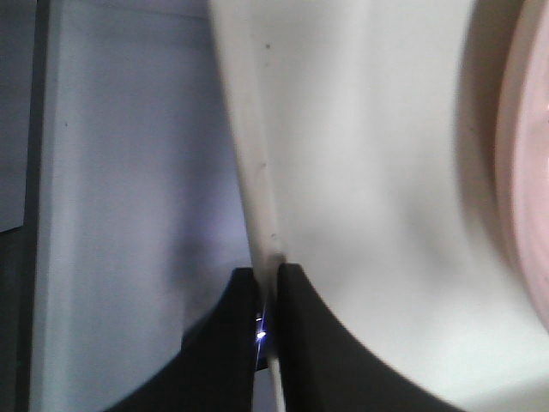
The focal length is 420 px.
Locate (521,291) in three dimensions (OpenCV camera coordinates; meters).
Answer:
(0.089, 0.035, 0.146)

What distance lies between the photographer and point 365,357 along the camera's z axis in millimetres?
74

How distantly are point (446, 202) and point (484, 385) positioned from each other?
72 mm

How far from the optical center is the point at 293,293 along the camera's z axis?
9.8 cm

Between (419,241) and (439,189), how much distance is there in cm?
1.8

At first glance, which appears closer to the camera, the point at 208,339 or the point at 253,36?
the point at 208,339

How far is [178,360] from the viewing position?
7.4 cm

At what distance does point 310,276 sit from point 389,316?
0.103 feet

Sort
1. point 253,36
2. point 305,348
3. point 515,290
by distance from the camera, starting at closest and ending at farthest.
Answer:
point 305,348
point 253,36
point 515,290

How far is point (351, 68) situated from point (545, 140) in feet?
0.203

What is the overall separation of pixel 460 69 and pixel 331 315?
3.33 inches

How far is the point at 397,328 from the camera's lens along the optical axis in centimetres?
14.1

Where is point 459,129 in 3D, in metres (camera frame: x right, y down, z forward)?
(0.060, -0.018, 0.130)

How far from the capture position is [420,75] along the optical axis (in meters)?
0.125

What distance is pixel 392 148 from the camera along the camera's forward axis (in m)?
0.128

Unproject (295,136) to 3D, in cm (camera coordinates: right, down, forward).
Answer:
(0.9, -1.5, 12.3)

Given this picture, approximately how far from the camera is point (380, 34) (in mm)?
120

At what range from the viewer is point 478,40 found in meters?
0.125

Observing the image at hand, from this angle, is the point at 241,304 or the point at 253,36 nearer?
the point at 241,304

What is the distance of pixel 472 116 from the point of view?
13.0 cm

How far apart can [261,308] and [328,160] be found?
4.7cm

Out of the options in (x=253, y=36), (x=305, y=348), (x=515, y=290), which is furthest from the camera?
(x=515, y=290)

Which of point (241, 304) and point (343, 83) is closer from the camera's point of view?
point (241, 304)
